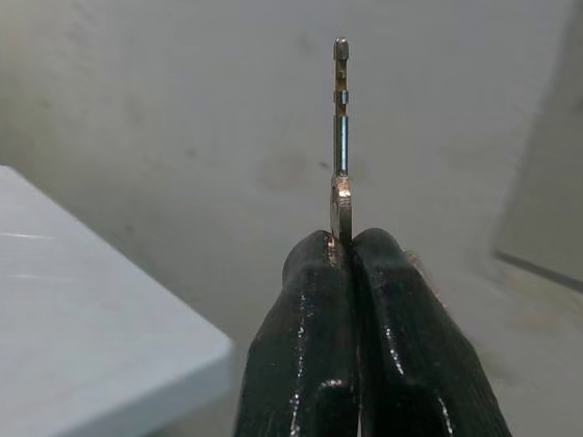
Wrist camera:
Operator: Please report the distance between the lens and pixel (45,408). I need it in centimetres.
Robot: Pixel (45,408) has a depth from the camera of 28.5 centimetres.
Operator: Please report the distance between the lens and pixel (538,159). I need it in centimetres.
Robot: Pixel (538,159) has a depth from the camera of 26.3 centimetres.
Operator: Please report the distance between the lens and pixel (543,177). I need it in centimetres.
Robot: Pixel (543,177) has a depth from the camera of 26.2 centimetres.
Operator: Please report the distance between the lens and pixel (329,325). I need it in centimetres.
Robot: Pixel (329,325) has a depth from the camera of 6.3 centimetres.
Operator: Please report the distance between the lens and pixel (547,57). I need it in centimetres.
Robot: Pixel (547,57) has a depth from the camera of 25.1 centimetres.
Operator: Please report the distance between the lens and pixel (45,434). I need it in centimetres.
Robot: Pixel (45,434) has a depth from the camera of 26.5 centimetres.
